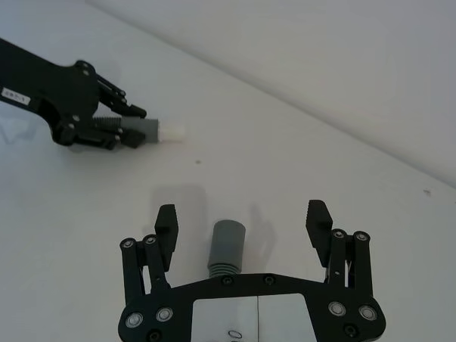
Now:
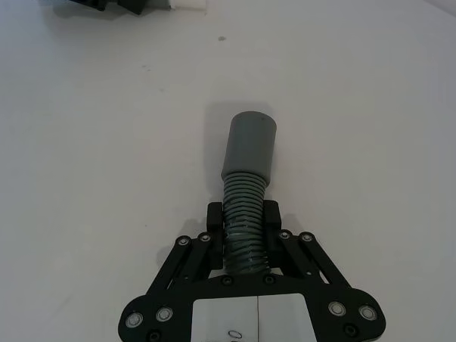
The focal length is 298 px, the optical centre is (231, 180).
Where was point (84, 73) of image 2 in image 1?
[96, 196]
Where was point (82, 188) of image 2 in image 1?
[104, 290]
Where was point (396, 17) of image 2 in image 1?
[315, 140]
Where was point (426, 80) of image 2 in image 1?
[341, 182]
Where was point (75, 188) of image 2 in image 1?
[98, 291]
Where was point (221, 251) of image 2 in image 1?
hidden
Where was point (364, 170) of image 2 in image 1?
[311, 252]
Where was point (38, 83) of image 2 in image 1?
[59, 207]
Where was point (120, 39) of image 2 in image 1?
[122, 167]
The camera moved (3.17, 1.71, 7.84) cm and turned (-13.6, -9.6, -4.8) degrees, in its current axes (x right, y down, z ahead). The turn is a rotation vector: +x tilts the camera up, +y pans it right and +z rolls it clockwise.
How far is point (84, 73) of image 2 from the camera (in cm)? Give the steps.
Match in image 1: (96, 196)
Lens distortion: small
Without the rotation = (96, 196) rotated by (13.6, 9.6, 4.8) degrees = (153, 117)
Parallax in x = 153 - 84 = 69 px
Pixels from centre = 153 - 231 = -78 px
Depth = (focal length · move right - pixels from centre · move ahead) / parallax = (298 · 3.17 - (-78) · 7.84) / 69 = (944.66 - (-611.52)) / 69 = 1556.18 / 69 = 22.6 cm
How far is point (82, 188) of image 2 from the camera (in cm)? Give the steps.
Match in image 1: (104, 290)
Lens distortion: small
Without the rotation = (104, 290) rotated by (13.6, 9.6, 4.8) degrees = (160, 203)
Parallax in x = 160 - 82 = 78 px
Pixels from centre = 160 - 231 = -71 px
Depth = (focal length · move right - pixels from centre · move ahead) / parallax = (298 · 3.17 - (-71) · 7.84) / 78 = (944.66 - (-556.64)) / 78 = 1501.3 / 78 = 19.2 cm
